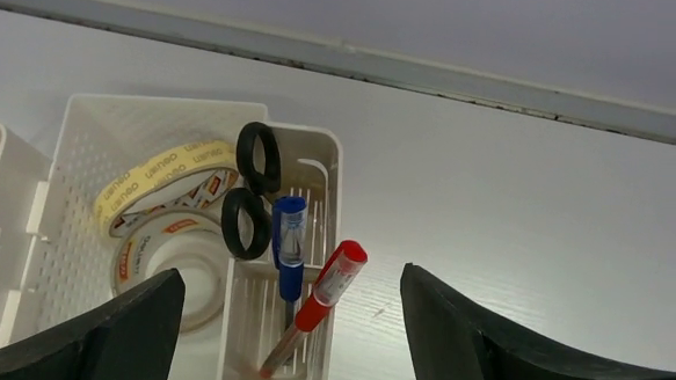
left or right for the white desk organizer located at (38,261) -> left
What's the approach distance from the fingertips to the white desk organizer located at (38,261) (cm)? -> 5.6
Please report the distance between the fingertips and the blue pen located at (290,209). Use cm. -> 2.9
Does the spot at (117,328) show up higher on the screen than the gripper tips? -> no
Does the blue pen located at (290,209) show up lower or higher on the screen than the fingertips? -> higher
